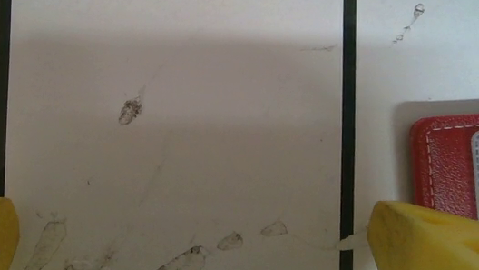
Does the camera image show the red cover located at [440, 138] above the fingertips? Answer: yes
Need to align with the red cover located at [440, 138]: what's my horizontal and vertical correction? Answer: right: 2.7 in / up: 0.6 in
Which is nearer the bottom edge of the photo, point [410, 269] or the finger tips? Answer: point [410, 269]
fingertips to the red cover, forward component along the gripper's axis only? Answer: about 0.6 in
